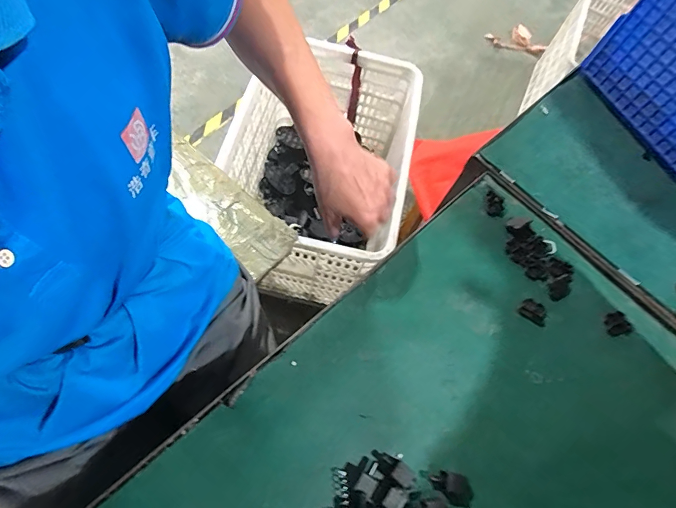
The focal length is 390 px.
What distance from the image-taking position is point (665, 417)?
0.440m

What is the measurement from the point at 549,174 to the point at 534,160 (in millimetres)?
29

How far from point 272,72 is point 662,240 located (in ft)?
1.849

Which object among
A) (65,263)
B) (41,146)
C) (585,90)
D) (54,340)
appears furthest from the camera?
(585,90)

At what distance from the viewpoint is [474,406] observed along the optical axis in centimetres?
42.7

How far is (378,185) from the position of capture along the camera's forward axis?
1.355 ft

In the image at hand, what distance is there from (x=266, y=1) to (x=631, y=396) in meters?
0.561

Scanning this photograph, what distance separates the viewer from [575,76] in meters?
0.681

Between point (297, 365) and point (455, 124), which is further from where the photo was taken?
point (455, 124)

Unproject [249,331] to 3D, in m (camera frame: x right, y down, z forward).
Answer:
(-0.117, 0.102, 0.500)

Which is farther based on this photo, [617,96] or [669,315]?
[617,96]

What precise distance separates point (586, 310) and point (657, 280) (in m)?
0.113

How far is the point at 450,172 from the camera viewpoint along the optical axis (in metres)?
0.925

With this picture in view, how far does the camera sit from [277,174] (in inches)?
45.25

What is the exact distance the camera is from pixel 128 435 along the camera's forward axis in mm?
445

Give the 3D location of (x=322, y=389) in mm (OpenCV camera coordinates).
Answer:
(-17, 149, 420)

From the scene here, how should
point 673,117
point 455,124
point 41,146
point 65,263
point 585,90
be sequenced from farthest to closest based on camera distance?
point 455,124
point 585,90
point 673,117
point 65,263
point 41,146

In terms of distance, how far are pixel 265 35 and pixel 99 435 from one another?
1.455ft

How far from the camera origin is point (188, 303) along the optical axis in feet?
1.376

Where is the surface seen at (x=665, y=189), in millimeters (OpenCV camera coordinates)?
(488, -94, 604)

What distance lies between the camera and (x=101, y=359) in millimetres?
357

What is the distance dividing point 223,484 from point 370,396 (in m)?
0.171

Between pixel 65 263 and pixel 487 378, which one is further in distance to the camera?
pixel 487 378
